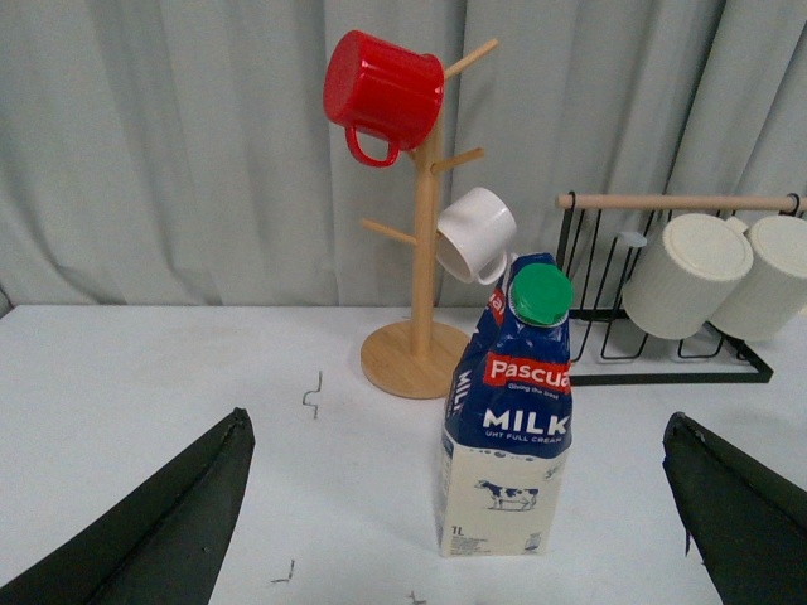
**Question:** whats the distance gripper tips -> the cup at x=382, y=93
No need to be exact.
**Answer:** 12 inches

